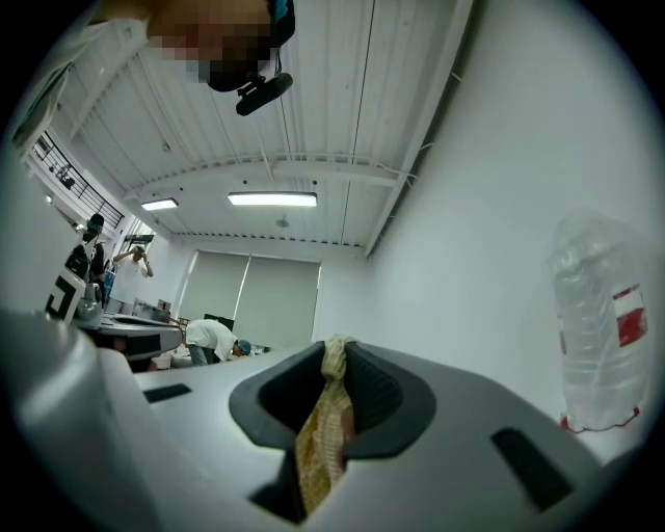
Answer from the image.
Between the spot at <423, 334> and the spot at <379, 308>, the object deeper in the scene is the spot at <379, 308>.
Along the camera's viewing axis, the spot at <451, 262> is 3.1 feet out.
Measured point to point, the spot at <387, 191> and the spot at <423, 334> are 6.0 feet apart.
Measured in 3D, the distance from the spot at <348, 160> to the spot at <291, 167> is 2.3 feet.
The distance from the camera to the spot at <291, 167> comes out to 5.5 feet.
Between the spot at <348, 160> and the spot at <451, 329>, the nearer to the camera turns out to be the spot at <451, 329>.
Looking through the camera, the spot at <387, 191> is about 6.7 feet away.
